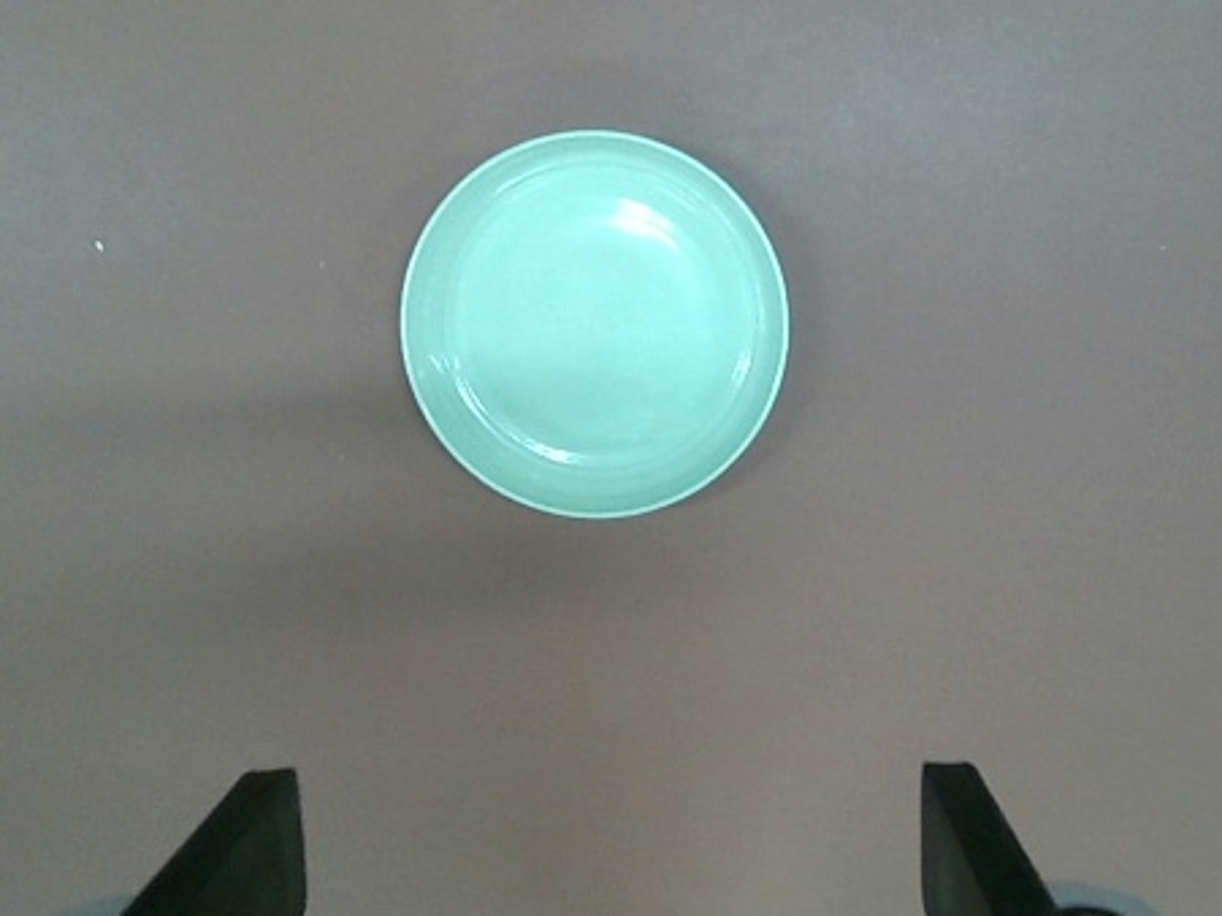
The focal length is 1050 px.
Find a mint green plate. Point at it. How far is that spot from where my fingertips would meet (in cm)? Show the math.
Where the fingertips would meet: at (611, 784), depth: about 16.4 cm
Mint green plate: at (594, 323), depth: about 55.5 cm
Forward = object depth - fingertip depth = 55.5 - 16.4 = 39.1 cm
Right of the fingertips: about -3.5 cm
Down from the fingertips: about -10.1 cm
Distance = sqrt(forward^2 + right^2 + down^2) = sqrt(39.1^2 + (-3.5)^2 + (-10.1)^2) = 40.5 cm
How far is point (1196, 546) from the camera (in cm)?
57.2
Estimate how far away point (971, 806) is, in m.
0.131
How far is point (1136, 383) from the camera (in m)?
0.558
